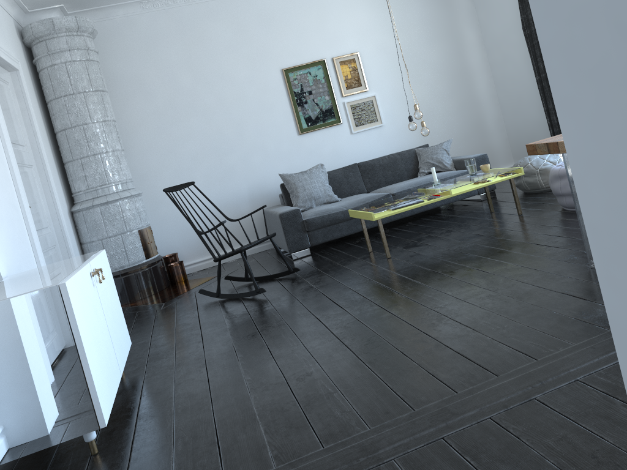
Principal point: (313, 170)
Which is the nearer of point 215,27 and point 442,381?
point 442,381

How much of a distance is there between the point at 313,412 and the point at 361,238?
3426mm

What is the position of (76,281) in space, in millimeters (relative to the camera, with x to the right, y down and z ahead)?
(-1038, 485, 2366)

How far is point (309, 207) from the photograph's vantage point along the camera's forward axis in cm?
576

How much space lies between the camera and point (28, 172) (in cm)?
448

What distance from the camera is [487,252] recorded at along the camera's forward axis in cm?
372

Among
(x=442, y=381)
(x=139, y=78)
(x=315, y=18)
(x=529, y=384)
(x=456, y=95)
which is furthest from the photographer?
(x=456, y=95)

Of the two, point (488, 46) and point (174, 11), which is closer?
point (174, 11)

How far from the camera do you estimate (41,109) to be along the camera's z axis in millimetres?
5415

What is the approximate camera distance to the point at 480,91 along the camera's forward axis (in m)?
7.10

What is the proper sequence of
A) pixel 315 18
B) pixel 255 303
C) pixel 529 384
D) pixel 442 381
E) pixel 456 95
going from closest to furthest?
pixel 529 384, pixel 442 381, pixel 255 303, pixel 315 18, pixel 456 95

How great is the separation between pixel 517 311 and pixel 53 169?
4418 millimetres

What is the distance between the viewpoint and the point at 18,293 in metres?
5.35

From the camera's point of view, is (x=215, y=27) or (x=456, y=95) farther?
(x=456, y=95)

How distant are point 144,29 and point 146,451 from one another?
4954 millimetres

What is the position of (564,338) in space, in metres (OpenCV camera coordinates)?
(1.00, 0.67, 2.16)

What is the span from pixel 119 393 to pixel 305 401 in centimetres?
123

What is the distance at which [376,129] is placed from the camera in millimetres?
6735

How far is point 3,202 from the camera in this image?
3491 millimetres

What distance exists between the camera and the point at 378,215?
14.2 ft

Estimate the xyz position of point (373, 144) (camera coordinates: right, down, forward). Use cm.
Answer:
(74, -32, 672)

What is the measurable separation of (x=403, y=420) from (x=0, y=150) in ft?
10.7

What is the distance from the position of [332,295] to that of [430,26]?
448 cm
